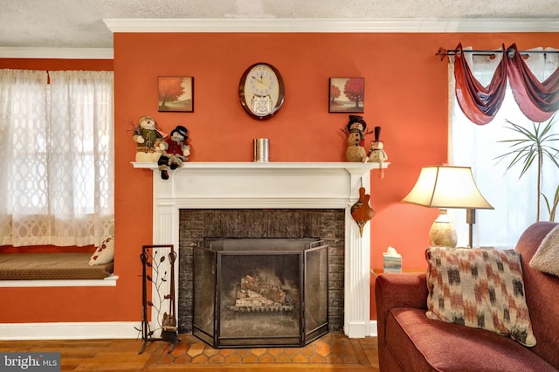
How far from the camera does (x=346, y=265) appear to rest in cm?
248

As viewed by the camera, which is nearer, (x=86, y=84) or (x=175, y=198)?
(x=175, y=198)

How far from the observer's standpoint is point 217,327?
2268 mm

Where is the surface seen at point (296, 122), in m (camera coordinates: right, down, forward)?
(0.14, -0.51, 2.53)

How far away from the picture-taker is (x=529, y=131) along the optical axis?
8.27ft

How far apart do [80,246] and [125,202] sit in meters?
0.90

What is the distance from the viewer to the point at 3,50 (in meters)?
2.90

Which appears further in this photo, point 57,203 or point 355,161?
point 57,203

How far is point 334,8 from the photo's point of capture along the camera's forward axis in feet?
7.56

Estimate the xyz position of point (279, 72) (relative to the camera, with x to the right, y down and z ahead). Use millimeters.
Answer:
(3, -904, 2502)

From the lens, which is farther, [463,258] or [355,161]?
[355,161]

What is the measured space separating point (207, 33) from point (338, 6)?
103 centimetres

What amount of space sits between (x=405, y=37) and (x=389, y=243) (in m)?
1.66

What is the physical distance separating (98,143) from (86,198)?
1.72ft

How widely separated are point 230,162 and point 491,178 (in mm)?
2089

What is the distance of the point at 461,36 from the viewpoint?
2523mm

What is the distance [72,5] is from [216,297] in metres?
2.35

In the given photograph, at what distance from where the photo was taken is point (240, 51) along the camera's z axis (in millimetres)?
2510

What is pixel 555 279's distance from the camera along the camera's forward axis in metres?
1.55

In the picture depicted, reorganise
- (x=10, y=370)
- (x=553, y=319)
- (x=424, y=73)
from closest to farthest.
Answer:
(x=553, y=319) → (x=10, y=370) → (x=424, y=73)

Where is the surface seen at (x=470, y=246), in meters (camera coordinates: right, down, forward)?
(1.37, 0.44, 2.25)

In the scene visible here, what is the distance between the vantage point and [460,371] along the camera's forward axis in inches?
49.5

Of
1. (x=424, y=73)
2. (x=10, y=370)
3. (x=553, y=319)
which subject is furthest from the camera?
(x=424, y=73)
